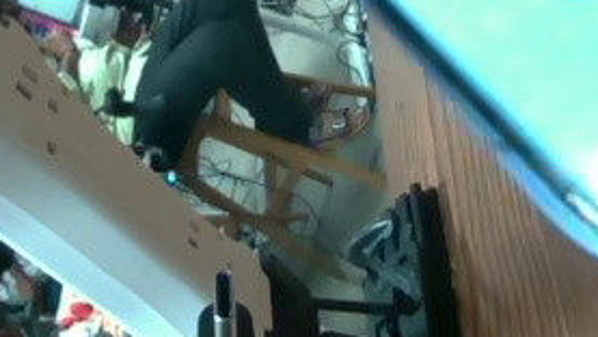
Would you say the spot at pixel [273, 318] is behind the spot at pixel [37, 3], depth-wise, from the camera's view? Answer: No.
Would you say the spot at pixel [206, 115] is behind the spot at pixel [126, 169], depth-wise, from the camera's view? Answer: Yes.
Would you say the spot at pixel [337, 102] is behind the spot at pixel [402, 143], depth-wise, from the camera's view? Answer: Yes.
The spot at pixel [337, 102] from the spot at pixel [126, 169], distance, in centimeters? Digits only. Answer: 166.7
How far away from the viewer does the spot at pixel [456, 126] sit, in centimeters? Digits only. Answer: 51.1
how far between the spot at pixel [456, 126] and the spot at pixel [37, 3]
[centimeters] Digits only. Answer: 220.3
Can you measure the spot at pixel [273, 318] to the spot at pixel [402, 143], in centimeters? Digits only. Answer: 25.0
